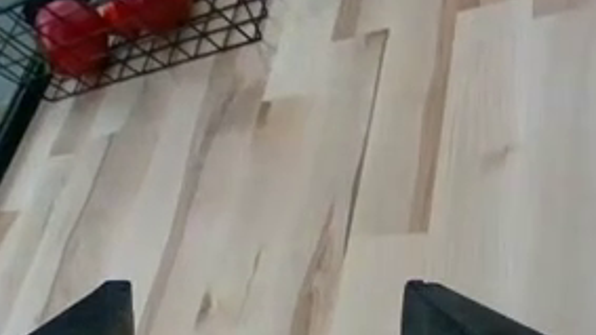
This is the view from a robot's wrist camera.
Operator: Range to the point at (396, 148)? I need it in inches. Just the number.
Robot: 15.6
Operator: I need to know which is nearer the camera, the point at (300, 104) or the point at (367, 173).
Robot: point at (367, 173)
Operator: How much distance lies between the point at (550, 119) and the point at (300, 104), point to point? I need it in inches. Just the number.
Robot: 6.2
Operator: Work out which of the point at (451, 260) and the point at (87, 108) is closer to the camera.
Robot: point at (451, 260)
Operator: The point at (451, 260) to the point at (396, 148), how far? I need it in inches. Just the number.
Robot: 3.2
